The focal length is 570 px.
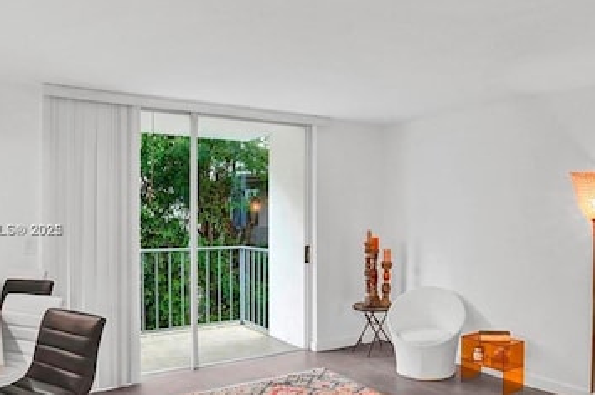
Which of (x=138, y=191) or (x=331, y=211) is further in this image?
(x=331, y=211)

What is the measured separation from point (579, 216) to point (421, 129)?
6.77ft

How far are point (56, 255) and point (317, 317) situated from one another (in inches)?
99.3

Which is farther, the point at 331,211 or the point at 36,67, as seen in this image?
the point at 331,211

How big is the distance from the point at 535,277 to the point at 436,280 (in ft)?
4.00

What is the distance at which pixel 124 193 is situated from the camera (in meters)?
5.09

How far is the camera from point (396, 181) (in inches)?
244

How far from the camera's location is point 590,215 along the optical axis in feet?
12.4

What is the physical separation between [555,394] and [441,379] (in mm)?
968

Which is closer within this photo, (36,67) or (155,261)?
(36,67)

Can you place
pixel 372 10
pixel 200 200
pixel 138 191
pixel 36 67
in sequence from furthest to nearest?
pixel 200 200 → pixel 138 191 → pixel 36 67 → pixel 372 10

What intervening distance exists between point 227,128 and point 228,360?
2340 mm

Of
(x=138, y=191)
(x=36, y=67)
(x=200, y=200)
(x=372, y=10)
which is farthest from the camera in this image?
(x=200, y=200)

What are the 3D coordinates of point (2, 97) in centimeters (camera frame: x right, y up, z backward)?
(-219, 74, -478)

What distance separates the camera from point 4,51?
3.92 meters

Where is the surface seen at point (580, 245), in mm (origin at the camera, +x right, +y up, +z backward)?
(2195, -367, -4165)

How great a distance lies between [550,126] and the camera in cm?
444

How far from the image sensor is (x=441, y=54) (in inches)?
139

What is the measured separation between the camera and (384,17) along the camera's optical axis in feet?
9.65

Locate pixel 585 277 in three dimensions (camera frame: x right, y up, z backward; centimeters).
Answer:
(221, -61, -411)

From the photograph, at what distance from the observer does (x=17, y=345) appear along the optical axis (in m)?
3.45

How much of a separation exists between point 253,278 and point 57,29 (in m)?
4.18

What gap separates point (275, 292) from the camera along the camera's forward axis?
260 inches
